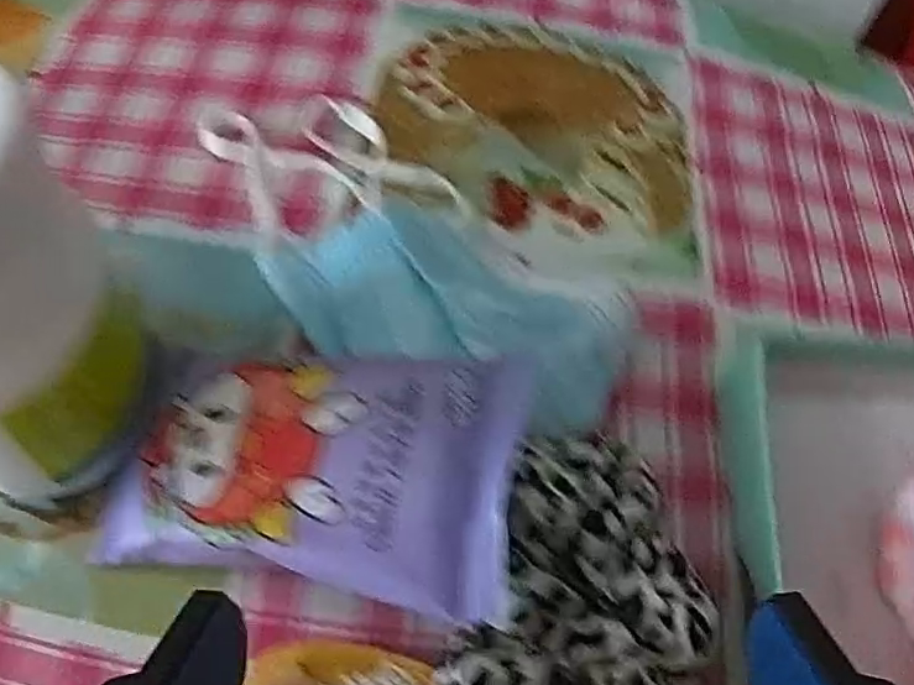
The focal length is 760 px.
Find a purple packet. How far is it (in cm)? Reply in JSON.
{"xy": [320, 466], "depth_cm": 16.1}
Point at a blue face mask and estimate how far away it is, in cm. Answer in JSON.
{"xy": [397, 282], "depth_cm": 19.0}
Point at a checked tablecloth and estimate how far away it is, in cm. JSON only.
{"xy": [805, 168], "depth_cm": 26.8}
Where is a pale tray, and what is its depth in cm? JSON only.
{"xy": [866, 393], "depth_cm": 21.6}
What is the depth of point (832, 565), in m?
0.193
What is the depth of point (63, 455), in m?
0.151
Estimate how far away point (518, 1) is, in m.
0.279
